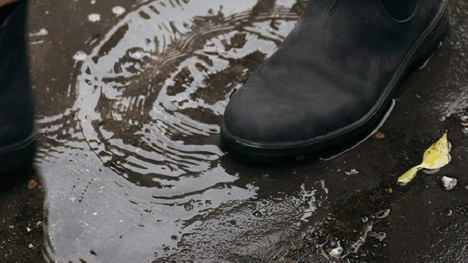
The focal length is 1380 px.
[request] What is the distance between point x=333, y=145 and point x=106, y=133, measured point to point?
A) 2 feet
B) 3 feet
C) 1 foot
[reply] C
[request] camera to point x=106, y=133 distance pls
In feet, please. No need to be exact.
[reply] 6 feet
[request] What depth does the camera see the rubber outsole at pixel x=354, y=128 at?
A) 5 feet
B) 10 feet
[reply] A
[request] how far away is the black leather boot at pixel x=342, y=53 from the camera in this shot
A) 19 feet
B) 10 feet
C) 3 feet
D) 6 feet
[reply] D
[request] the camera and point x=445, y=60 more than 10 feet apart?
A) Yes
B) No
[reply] B
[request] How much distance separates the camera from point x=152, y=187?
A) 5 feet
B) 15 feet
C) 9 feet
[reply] A
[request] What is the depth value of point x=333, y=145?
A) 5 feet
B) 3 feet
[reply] A
